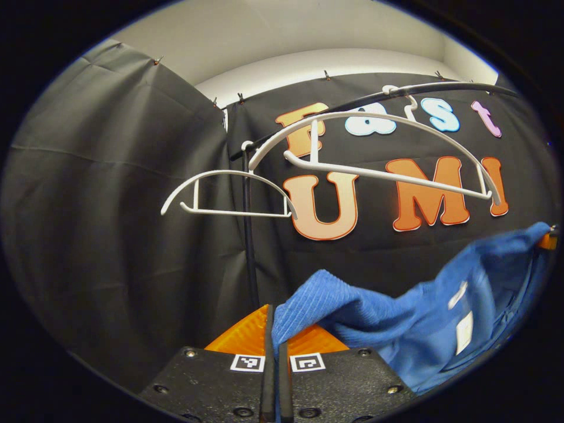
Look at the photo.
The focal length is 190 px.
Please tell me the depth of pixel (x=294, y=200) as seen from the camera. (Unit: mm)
Around 818 millimetres.
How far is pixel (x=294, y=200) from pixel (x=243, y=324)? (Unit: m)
roughly 0.736 metres
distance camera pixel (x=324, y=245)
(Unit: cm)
About 76.2 centimetres from the camera.
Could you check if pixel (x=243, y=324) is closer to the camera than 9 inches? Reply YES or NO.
YES
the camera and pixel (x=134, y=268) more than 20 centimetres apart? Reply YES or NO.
YES
